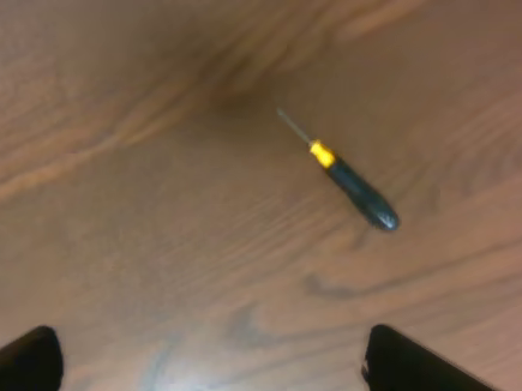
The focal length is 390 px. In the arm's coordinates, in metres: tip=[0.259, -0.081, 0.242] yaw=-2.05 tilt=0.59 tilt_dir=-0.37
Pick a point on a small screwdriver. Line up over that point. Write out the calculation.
Small screwdriver: at (353, 190)
Spot straight below the gripper: (226, 300)
Error right in the picture: about 0.109 m
Error up in the picture: about 0.095 m
Picture right, in the arm's axes = (cos(yaw), sin(yaw)) = (cos(-2.05), sin(-2.05)) = (-0.461, -0.887)
Picture up, in the arm's axes = (-sin(yaw), cos(yaw)) = (0.887, -0.461)
Move = error right * picture right + error up * picture up = 0.109 * (-0.461, -0.887) + 0.095 * (0.887, -0.461) = (0.034, -0.140) m
Target = tip + move = (0.259, -0.081) + (0.034, -0.140) = (0.293, -0.221) m
Distance to move = sqrt(0.034^2 + (-0.140)^2) = 0.144 m
Lined up already (within 0.02 m)? 0.144 >= 0.02, so no
